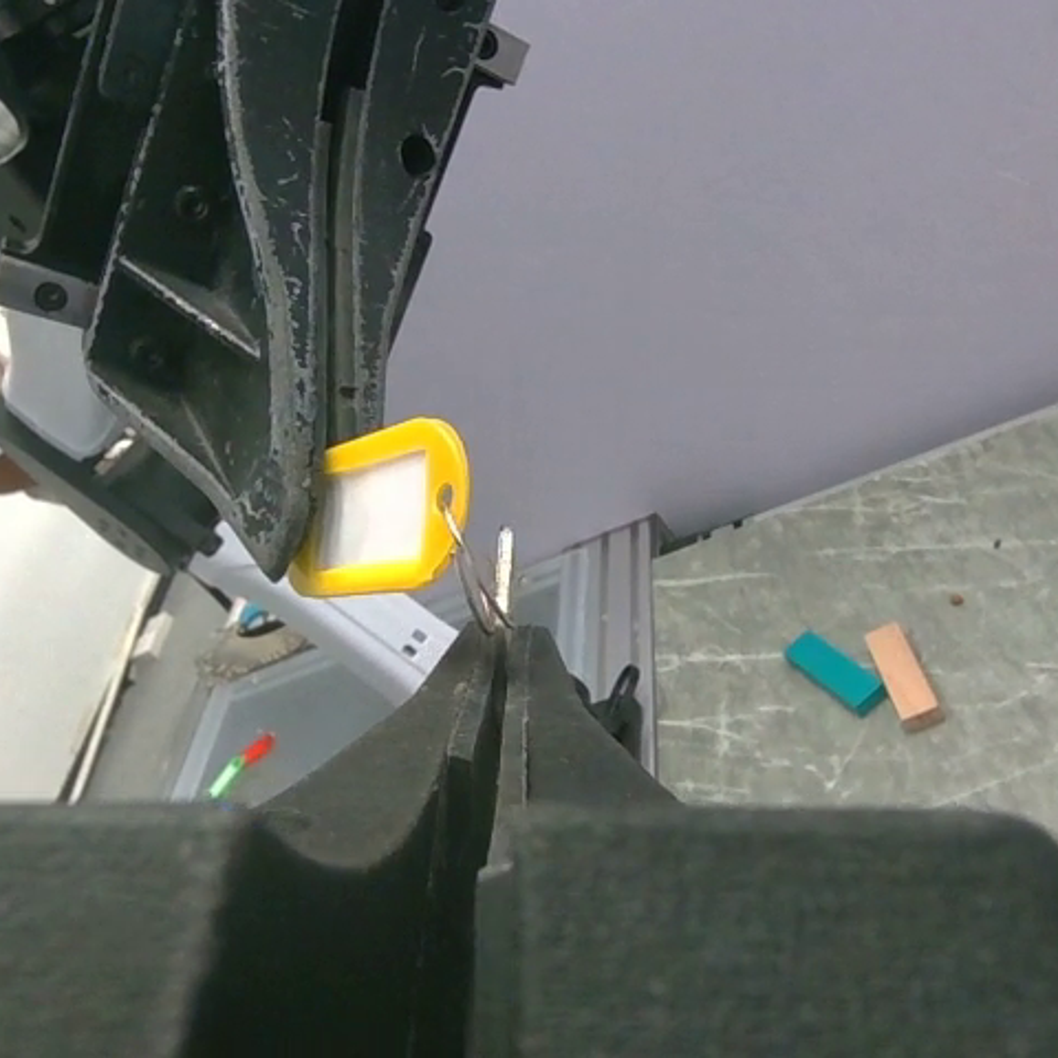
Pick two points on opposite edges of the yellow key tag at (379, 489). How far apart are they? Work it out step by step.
Physical size ≈ 2.2 cm
Opposite edges: (379, 433), (379, 591)
Apparent size = 591 - 433 = 158 px
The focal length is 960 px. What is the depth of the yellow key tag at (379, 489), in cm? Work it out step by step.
Distance = focal length * physical size / apparent size = 960 * 2.2 / 158 = 13.4 cm
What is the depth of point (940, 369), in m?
0.74
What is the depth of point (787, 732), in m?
0.64
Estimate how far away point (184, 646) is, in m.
2.88
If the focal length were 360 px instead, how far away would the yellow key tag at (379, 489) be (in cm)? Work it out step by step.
Distance = focal length * physical size / apparent size = 360 * 2.2 / 158 = 5.0 cm
